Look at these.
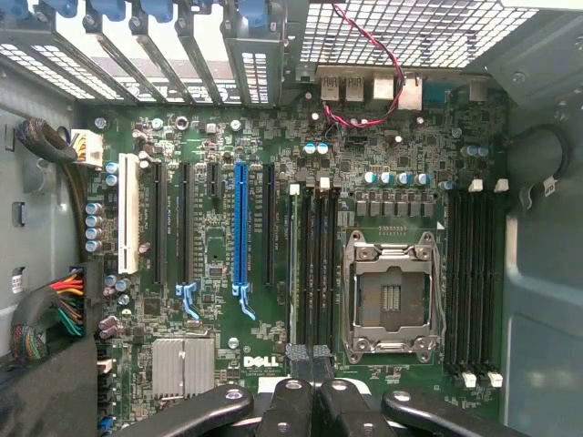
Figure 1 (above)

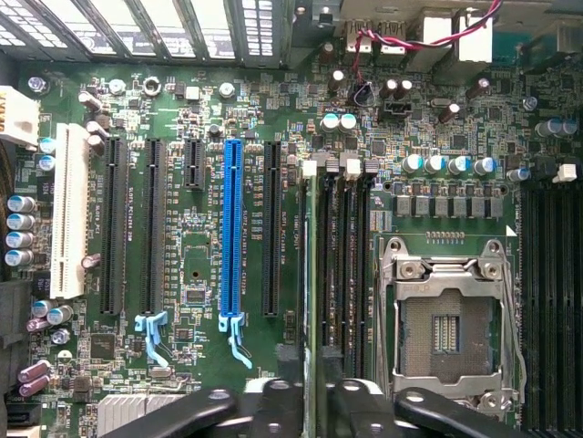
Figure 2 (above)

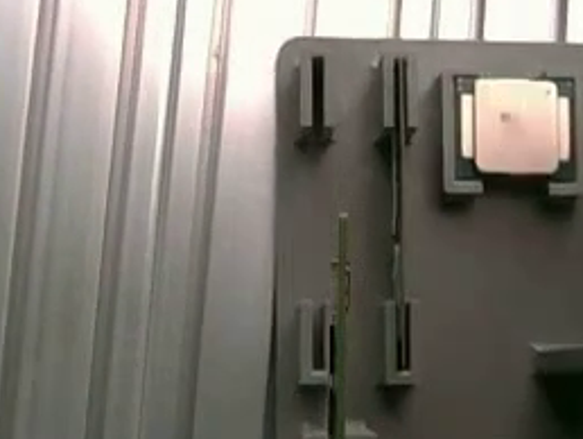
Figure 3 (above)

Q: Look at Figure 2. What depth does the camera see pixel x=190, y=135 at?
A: Somewhere near 19.3 cm.
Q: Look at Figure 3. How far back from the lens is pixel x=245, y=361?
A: 39.6 cm from the camera.
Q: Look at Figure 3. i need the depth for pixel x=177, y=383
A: Around 39.4 cm.
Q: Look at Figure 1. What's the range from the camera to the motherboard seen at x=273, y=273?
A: The motherboard seen at x=273, y=273 sits about 27.1 cm away.
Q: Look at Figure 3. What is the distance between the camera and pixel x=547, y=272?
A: Somewhere near 40.4 cm.
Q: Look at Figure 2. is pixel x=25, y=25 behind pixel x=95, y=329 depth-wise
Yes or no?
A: no
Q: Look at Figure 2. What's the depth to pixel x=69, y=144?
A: The depth is 17.7 cm.
